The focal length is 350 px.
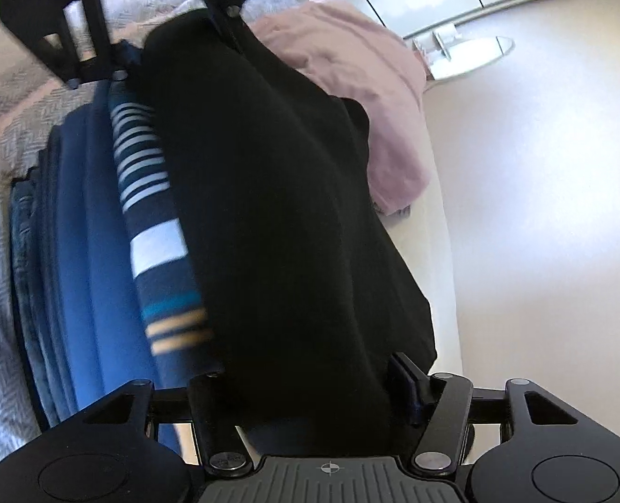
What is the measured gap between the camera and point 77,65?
0.511ft

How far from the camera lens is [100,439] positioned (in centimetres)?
5.6

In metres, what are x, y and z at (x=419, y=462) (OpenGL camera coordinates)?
(0.020, -0.039, -0.054)

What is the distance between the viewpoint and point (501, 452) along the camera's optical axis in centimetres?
5.1

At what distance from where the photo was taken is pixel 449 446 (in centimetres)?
5.6

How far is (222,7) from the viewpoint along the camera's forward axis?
0.482 ft

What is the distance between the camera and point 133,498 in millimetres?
43

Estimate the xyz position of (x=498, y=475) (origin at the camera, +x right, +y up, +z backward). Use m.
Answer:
(0.033, -0.039, -0.046)

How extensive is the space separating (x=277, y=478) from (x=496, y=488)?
0.039 meters

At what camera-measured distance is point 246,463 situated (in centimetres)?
5.6

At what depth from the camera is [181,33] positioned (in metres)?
0.144

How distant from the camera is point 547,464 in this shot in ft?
0.146

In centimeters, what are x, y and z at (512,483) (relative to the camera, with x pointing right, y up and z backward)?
(3.5, -4.0, -4.3)
